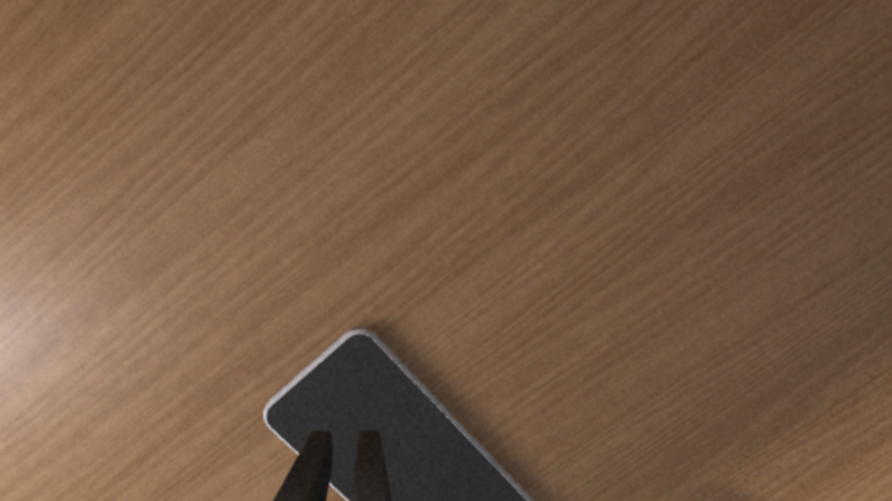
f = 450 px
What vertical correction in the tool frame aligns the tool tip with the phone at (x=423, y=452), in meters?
0.068 down
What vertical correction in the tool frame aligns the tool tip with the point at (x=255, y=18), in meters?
0.145 up
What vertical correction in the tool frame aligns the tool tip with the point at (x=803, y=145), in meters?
0.091 up
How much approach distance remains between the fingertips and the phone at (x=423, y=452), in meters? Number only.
0.112
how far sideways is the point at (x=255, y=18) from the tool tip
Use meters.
0.048 left
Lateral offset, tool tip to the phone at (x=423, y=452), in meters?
0.031 right
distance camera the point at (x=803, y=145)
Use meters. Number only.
0.218
